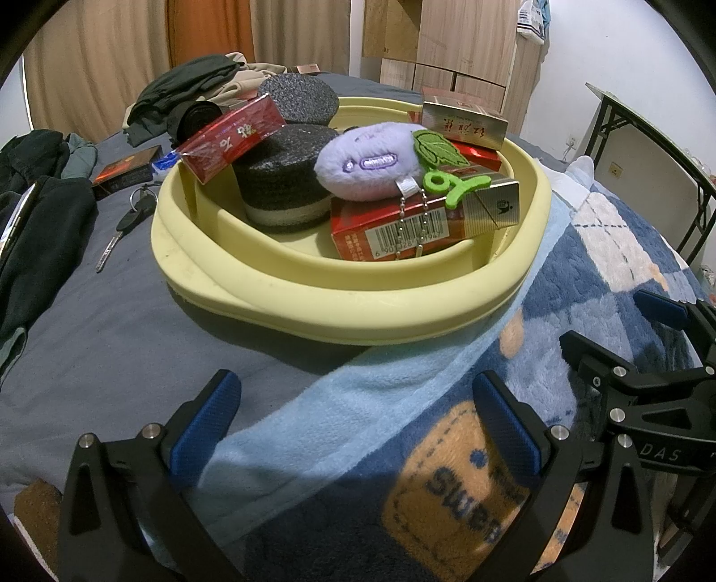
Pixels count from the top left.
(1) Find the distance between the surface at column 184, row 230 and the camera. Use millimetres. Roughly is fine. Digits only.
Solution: 105
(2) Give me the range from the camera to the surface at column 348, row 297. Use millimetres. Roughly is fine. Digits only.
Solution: 84
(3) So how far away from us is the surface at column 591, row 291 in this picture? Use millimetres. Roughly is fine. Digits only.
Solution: 156
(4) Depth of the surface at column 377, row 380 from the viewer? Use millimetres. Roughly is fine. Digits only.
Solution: 103
